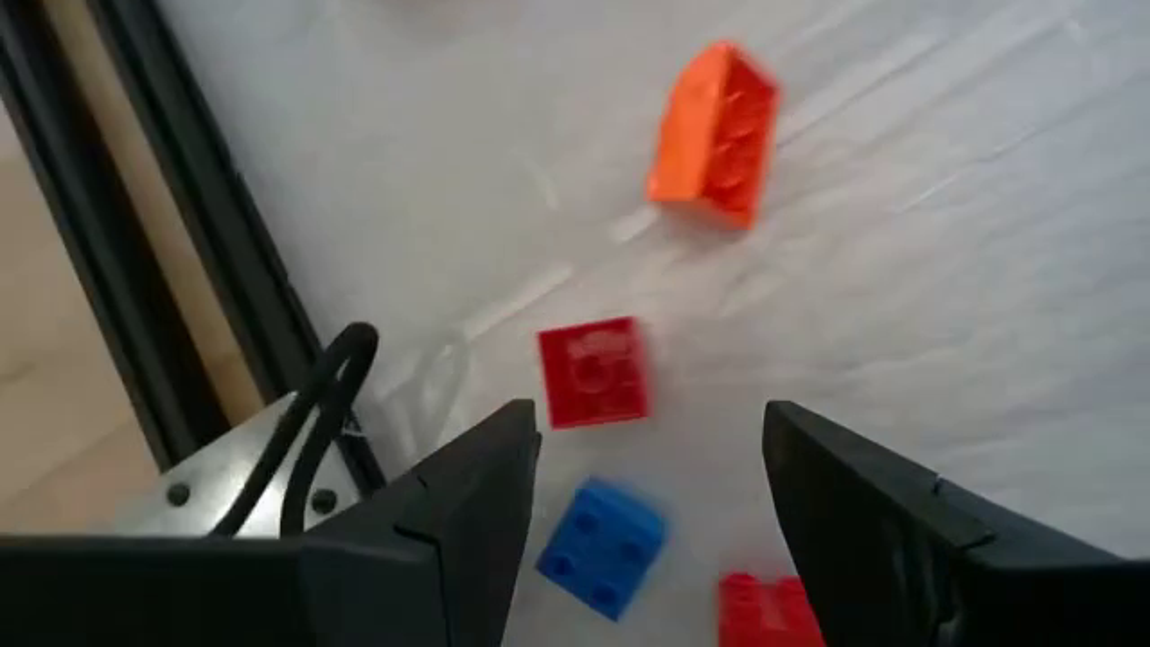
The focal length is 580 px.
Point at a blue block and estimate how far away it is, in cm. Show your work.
Pixel: (602, 536)
Endpoints: (574, 596), (634, 495)
Apparent size = sqrt((634 - 574)**2 + (596 - 495)**2) = 117 px
Physical size ~ 3.7 cm
Distance from the camera = focal length * physical size / apparent size = 580 * 3.7 / 117 = 18.3 cm
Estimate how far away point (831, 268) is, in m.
0.192
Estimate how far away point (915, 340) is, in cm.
18.6
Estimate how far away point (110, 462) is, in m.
0.232
